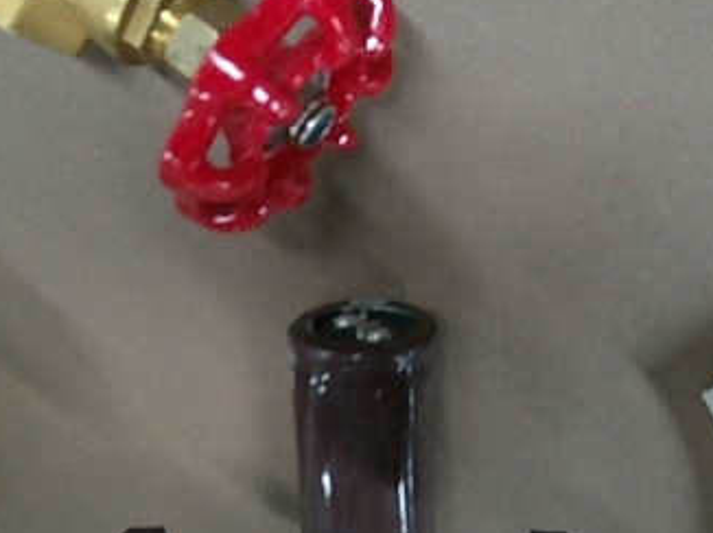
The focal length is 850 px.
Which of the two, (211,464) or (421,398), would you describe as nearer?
(421,398)

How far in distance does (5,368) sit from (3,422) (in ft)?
0.047

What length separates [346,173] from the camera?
175 mm

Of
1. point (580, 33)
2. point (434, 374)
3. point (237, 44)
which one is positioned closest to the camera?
point (237, 44)

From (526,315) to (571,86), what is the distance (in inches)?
1.92

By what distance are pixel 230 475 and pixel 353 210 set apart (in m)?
0.070

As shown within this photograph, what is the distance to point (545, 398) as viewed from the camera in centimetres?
18.6

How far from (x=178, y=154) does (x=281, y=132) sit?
0.016m

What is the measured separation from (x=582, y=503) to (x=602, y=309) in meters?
0.048

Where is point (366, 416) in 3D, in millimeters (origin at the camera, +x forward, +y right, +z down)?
(162, 2, 29)

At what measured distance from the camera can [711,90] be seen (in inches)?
6.41

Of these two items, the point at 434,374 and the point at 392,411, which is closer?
the point at 392,411

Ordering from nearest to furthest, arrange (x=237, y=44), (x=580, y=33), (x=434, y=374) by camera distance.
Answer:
(x=237, y=44), (x=580, y=33), (x=434, y=374)

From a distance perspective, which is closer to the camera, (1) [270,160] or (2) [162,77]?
(1) [270,160]

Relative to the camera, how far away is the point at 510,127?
169 millimetres

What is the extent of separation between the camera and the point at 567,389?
18.4cm

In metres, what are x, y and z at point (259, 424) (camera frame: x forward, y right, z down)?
(0.194, -0.022, 0.036)

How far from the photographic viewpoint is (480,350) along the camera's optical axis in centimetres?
18.4

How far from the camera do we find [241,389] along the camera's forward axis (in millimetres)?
192

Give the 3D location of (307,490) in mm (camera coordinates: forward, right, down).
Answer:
(172, -10, 45)

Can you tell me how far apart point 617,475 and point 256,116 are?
0.392ft

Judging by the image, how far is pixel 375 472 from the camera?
0.544 ft

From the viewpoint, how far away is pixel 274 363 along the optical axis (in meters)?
0.189
